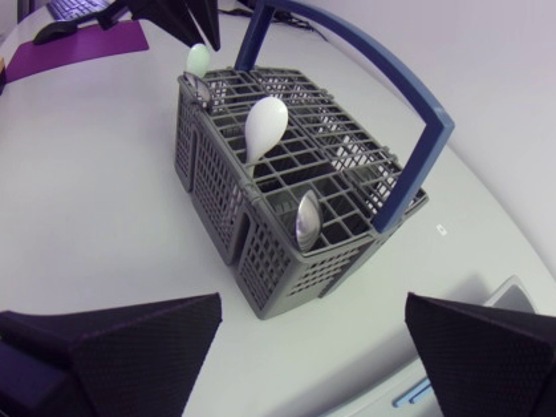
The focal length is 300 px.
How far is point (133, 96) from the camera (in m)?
0.375
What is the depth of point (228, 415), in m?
0.197
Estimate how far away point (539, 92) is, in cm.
45.0
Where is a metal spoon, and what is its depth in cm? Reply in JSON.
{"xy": [307, 218], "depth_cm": 15.8}
